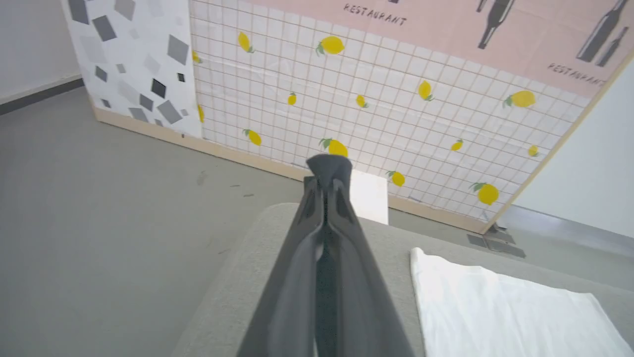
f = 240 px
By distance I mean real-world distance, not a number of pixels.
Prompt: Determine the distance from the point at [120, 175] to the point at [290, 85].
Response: 76.5 cm

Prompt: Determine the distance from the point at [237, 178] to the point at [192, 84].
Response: 40.8 cm

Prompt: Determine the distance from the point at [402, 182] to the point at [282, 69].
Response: 62.3 cm

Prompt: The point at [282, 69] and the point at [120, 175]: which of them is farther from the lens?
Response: the point at [120, 175]

